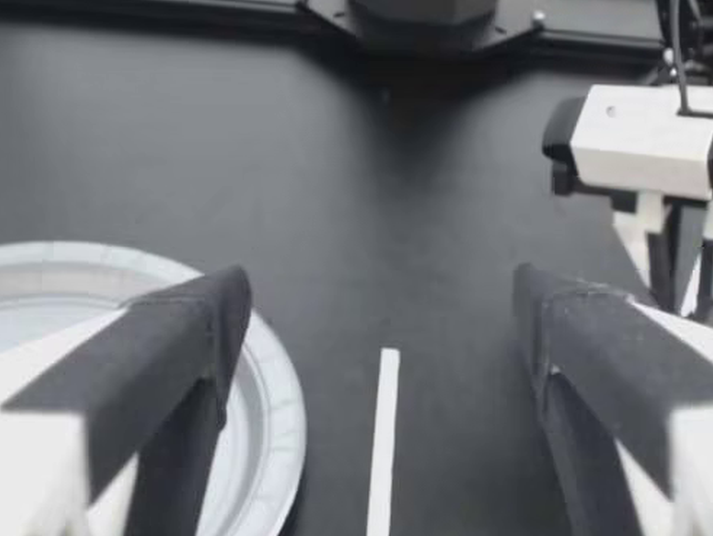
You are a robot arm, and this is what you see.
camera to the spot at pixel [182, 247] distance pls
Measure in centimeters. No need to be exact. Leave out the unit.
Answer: 53
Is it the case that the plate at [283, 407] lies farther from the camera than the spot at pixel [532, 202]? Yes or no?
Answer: No.
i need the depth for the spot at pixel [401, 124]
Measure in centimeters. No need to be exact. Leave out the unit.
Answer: 64
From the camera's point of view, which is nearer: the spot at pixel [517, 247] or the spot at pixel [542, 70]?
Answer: spot at pixel [517, 247]
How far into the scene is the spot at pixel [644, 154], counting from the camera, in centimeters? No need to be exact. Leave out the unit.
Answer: 39
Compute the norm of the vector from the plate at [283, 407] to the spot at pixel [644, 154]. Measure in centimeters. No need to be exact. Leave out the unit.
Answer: 20
